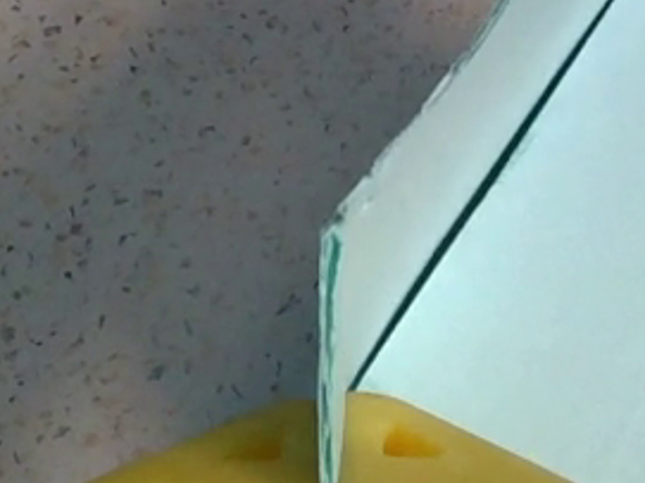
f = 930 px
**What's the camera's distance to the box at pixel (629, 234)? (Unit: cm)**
Approximately 11.8 centimetres.

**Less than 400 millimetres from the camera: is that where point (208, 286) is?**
Yes.

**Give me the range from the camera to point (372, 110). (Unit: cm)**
That's 25.0 centimetres.

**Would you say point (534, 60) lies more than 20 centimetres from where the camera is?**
No.

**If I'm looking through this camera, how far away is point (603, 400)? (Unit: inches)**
4.2 inches from the camera.

